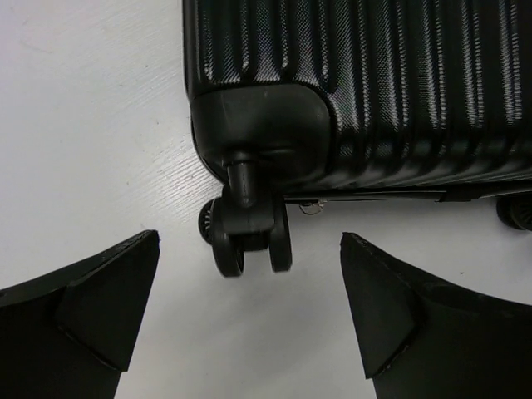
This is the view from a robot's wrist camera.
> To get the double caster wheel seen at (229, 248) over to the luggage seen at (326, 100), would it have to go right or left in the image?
Right
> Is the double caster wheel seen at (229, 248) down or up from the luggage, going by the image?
Down
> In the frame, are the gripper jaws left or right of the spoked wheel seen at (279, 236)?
Left
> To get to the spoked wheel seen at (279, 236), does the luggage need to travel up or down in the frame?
Down
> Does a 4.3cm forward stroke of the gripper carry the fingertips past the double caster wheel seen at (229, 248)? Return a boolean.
True
